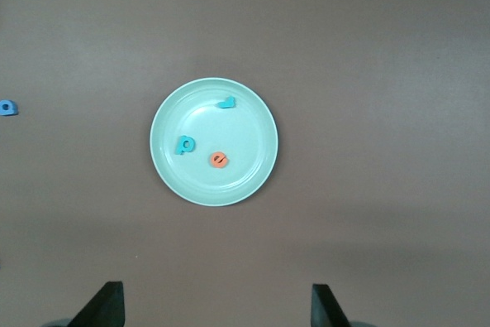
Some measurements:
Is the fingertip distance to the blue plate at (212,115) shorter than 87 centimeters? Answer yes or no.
Yes
